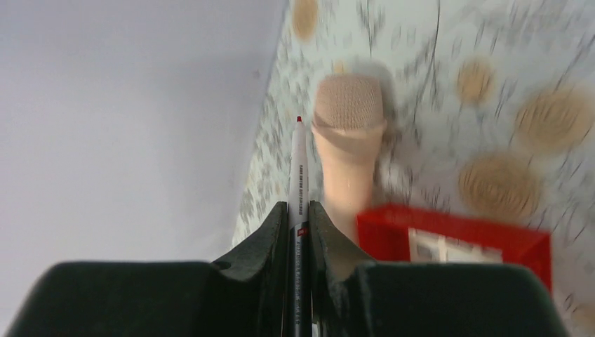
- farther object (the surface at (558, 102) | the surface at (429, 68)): surface at (429, 68)
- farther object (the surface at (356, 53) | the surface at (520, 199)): surface at (356, 53)
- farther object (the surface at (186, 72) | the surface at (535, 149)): surface at (186, 72)
